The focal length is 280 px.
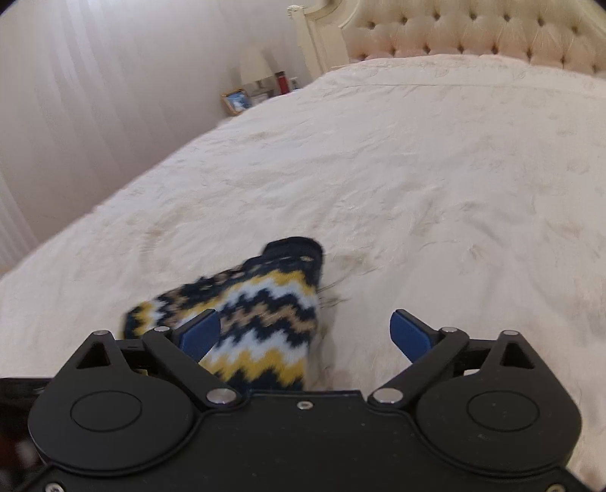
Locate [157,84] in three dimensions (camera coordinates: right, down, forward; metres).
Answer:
(-0.698, -0.760, 0.980)

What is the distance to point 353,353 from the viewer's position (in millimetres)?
182

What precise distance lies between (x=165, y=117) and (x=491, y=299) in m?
1.372

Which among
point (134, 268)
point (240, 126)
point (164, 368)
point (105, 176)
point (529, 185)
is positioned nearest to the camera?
point (164, 368)

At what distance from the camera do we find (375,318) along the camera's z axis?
19.8 cm

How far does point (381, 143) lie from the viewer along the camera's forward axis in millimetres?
443

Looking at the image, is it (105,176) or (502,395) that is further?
(105,176)

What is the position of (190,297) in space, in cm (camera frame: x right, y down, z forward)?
(-10.3, 4.0, 22.5)

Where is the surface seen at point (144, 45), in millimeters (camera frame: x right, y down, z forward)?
(-750, -934, 845)

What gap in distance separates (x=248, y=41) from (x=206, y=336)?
1.619 m

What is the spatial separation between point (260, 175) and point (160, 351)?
16.91 inches

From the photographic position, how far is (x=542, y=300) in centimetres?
15.8

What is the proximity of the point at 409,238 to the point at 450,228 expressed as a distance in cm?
4.3

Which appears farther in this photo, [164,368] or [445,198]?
[445,198]

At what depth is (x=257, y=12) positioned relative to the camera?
1.074 meters

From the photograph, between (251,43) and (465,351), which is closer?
(465,351)

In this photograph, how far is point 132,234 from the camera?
45.3 cm

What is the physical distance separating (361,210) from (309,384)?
0.200 m

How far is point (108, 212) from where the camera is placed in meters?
0.554

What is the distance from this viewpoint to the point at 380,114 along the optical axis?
0.562 m

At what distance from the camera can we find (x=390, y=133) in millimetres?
472

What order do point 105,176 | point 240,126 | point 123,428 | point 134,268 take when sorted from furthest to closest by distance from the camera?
point 105,176
point 240,126
point 134,268
point 123,428

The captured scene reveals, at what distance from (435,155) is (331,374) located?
1.105 ft
